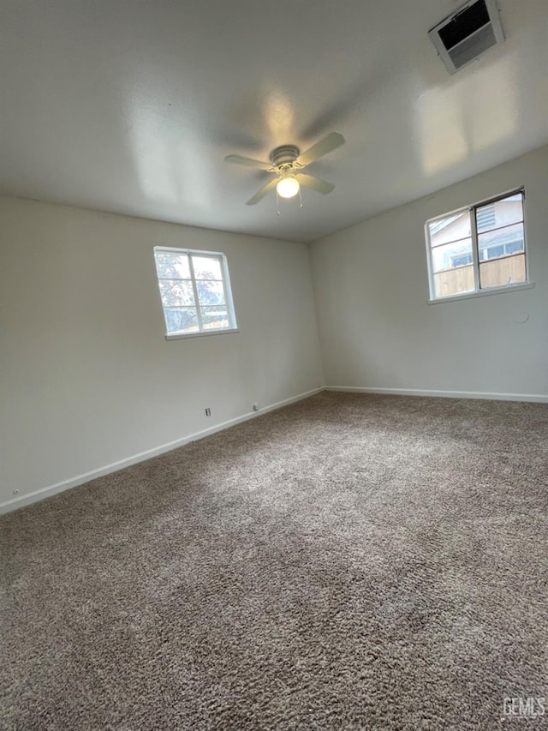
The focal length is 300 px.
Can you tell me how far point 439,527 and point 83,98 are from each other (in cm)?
320

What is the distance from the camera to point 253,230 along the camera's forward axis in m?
4.20

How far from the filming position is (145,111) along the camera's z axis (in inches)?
73.3

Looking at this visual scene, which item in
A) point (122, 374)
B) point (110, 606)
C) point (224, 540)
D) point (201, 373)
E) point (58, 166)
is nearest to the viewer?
point (110, 606)

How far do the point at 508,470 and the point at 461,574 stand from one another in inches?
45.0

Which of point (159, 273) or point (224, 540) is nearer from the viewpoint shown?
point (224, 540)

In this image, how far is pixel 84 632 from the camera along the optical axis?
1.33 meters

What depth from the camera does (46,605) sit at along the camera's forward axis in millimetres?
1516

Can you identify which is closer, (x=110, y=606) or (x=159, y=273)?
(x=110, y=606)

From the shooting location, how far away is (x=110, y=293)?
3123 mm

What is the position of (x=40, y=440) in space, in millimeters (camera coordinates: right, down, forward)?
(-2135, 690, 2715)

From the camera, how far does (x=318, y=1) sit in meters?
1.36

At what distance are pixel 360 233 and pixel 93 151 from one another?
11.9ft

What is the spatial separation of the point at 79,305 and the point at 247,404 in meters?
2.38

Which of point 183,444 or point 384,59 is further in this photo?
point 183,444

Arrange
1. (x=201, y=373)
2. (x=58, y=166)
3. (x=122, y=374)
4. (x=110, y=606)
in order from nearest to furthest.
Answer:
1. (x=110, y=606)
2. (x=58, y=166)
3. (x=122, y=374)
4. (x=201, y=373)

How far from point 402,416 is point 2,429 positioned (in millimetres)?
4014

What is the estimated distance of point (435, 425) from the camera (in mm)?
3148

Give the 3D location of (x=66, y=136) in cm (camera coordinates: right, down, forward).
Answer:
(-139, -153, 198)

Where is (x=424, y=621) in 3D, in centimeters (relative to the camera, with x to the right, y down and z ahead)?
(60, 102, 118)

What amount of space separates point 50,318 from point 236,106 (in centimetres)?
239

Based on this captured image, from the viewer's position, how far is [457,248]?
149 inches

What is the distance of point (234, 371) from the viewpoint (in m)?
4.17
